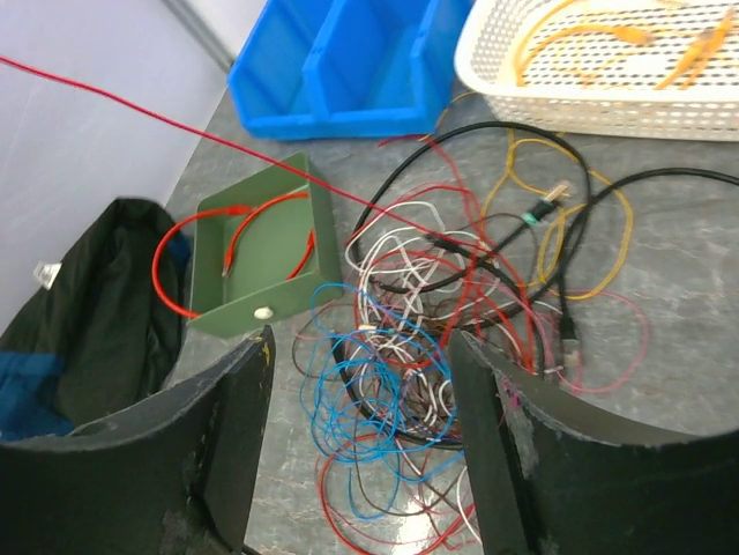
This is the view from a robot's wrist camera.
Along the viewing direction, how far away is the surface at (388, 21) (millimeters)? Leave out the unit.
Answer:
673
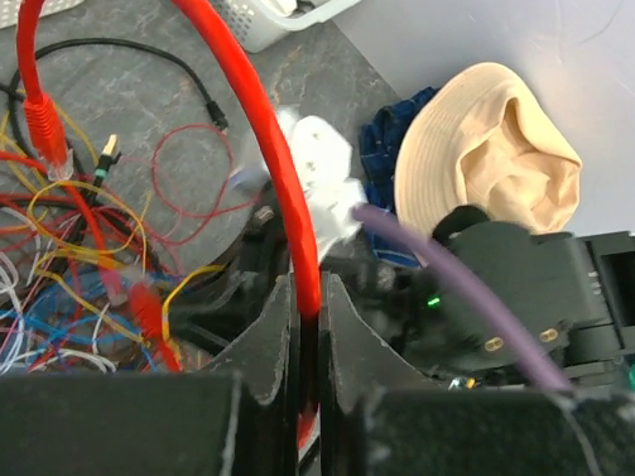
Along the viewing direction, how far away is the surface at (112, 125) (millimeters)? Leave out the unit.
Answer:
497
